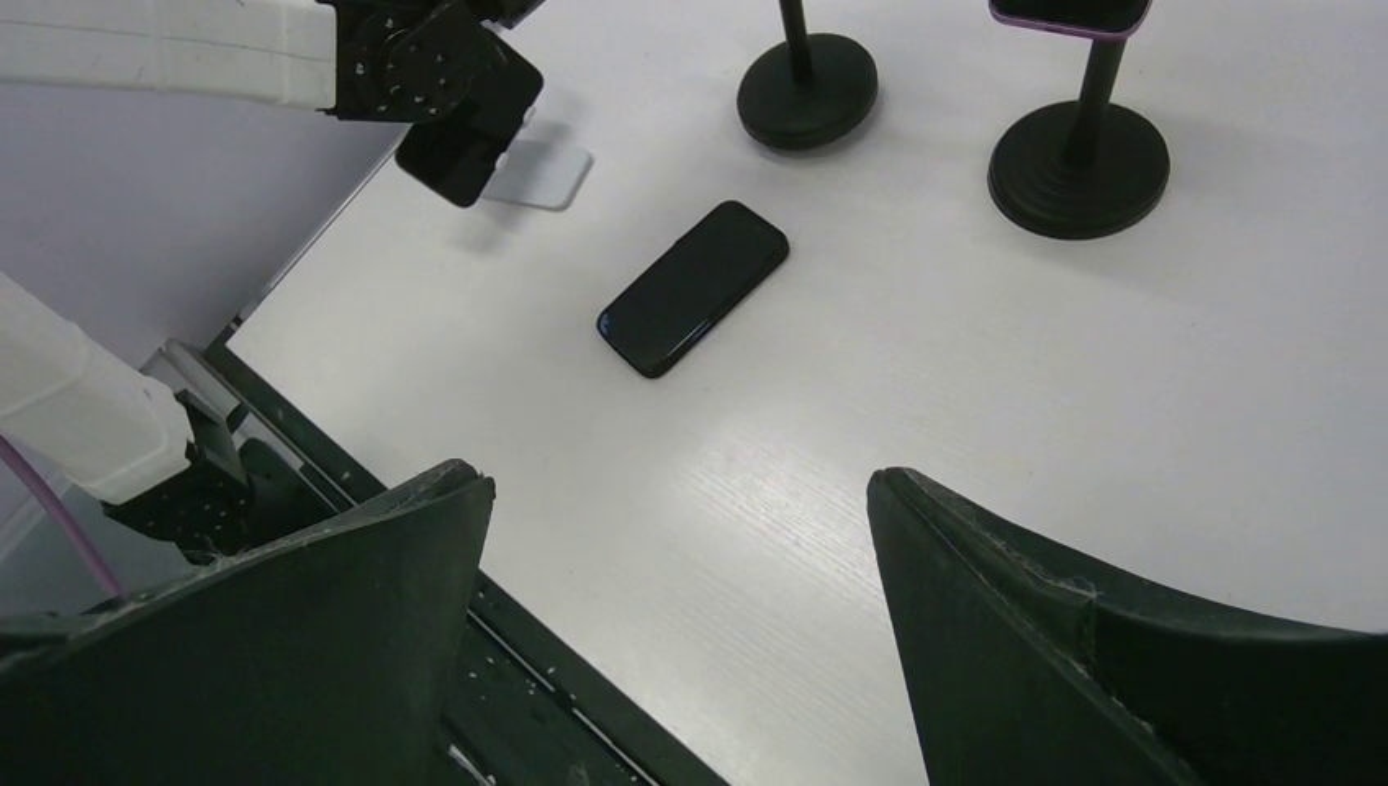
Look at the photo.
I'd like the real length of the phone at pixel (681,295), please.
0.150 meters.
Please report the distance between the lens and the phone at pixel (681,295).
0.532 meters.
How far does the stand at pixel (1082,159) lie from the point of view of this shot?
0.468 meters.
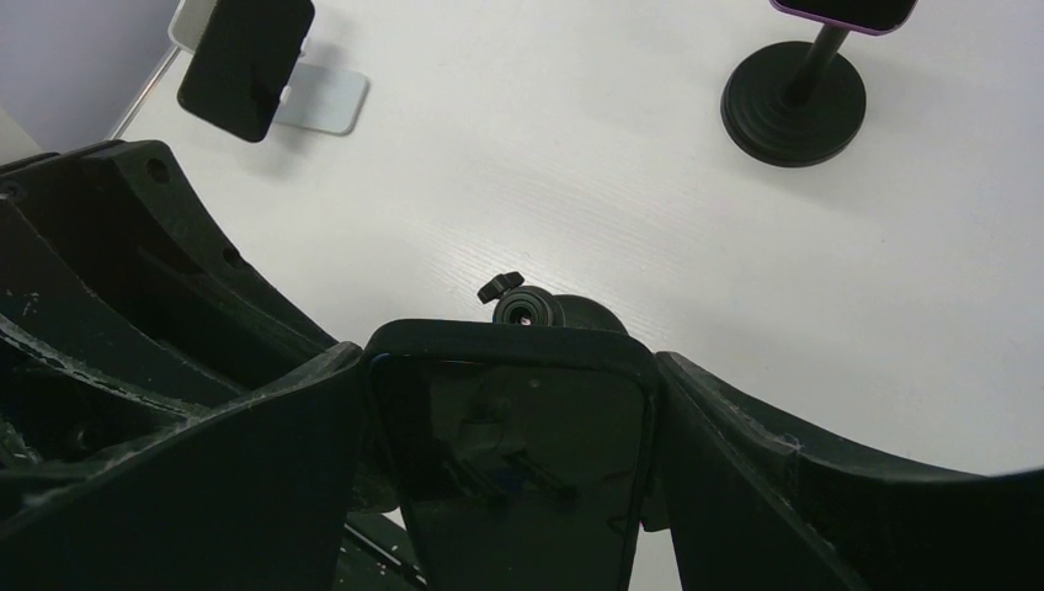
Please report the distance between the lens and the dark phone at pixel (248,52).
0.448 meters.
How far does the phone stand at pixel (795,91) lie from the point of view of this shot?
0.420 meters.
